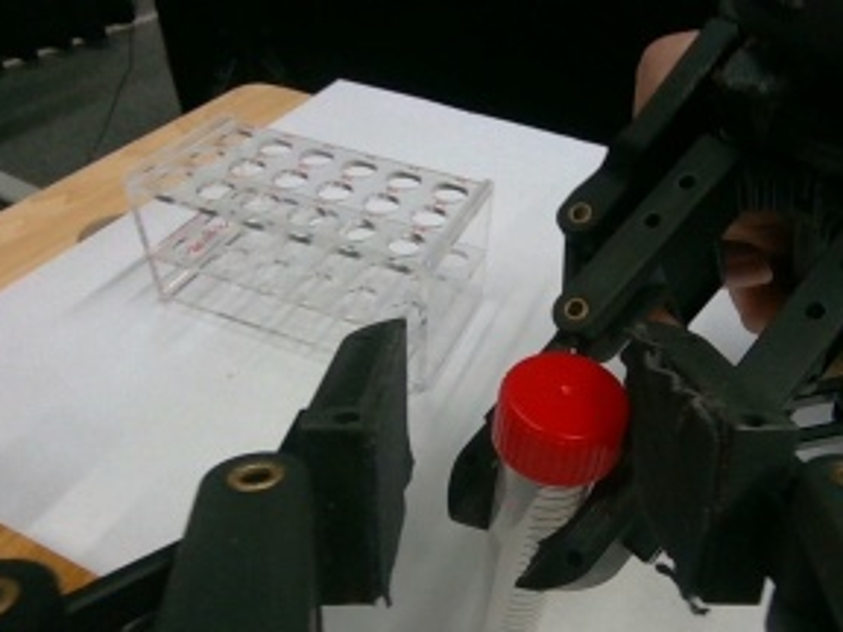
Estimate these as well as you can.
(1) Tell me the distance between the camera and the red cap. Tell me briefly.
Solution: Looks like 10.0 cm.
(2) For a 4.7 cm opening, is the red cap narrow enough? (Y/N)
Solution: Y
